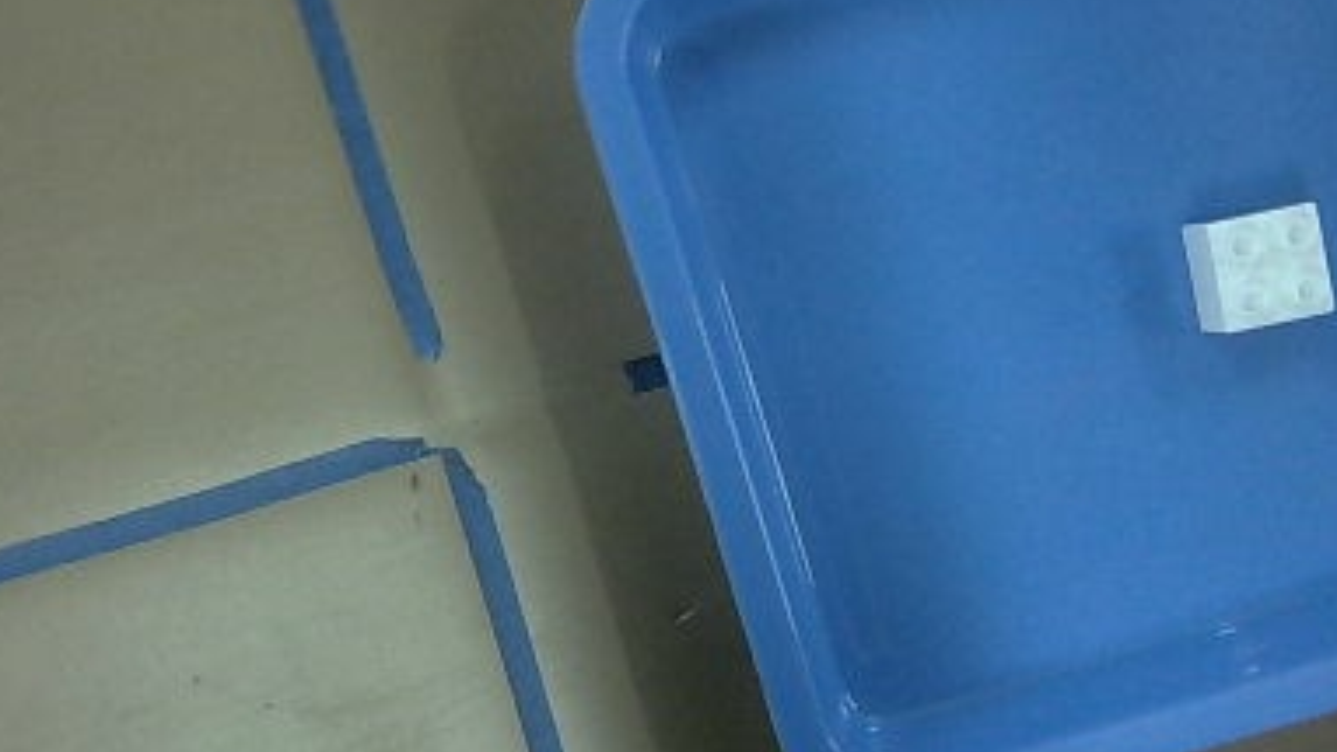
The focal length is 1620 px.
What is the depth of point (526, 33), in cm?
48.4
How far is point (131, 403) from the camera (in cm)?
49.1
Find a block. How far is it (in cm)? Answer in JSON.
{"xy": [1254, 264], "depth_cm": 46.3}
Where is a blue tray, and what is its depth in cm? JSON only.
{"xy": [1062, 536], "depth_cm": 48.8}
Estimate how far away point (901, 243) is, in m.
0.484
